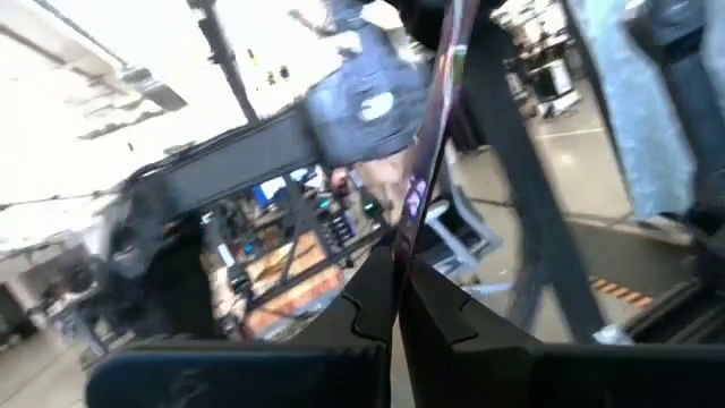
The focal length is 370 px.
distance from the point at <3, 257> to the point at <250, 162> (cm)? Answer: approx. 432.8 cm
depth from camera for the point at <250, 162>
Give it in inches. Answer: approx. 9.8 in
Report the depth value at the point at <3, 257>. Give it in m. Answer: approx. 3.214 m
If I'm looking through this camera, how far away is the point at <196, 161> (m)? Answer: approx. 0.256 m
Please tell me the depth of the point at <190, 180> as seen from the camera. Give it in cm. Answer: approx. 26.4 cm
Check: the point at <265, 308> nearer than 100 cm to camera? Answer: no
